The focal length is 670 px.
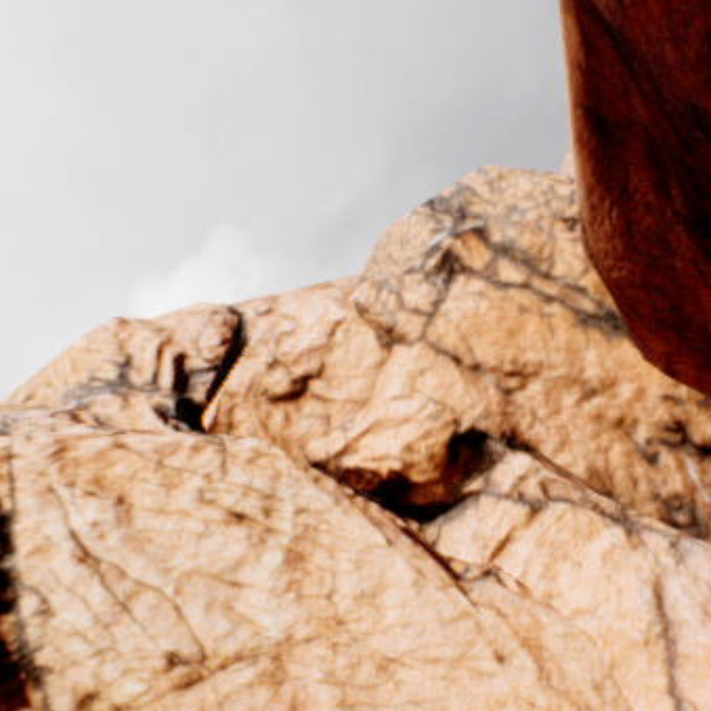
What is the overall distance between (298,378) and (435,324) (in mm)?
5145

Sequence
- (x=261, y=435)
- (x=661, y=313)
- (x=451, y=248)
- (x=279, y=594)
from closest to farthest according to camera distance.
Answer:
(x=661, y=313), (x=279, y=594), (x=261, y=435), (x=451, y=248)

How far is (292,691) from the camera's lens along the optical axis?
45.9 feet

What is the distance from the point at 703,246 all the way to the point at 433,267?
21.5 metres

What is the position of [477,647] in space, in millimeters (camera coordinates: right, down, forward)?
(2769, 6614, 14523)

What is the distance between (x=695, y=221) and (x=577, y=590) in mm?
14628

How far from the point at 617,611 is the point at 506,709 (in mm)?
3734

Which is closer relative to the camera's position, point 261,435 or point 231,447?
point 231,447

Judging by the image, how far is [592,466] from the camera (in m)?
20.2

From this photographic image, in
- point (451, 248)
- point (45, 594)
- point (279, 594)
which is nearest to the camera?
point (45, 594)

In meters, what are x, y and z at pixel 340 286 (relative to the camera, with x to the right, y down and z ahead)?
(-0.47, -3.22, 33.14)

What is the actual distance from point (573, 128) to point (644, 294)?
1.18 m

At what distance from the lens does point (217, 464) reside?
20109 mm

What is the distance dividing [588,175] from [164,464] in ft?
57.8

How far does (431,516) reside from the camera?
21020 millimetres

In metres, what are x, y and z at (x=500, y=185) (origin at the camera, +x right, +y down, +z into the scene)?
(6.60, -7.53, 29.90)

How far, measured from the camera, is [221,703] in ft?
44.7

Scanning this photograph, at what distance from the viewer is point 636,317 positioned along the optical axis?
449 cm

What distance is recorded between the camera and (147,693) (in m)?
13.8

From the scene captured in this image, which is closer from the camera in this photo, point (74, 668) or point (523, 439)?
point (74, 668)

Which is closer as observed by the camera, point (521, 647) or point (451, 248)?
point (521, 647)

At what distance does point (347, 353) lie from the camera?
24.3 m

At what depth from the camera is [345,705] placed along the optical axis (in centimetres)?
1361
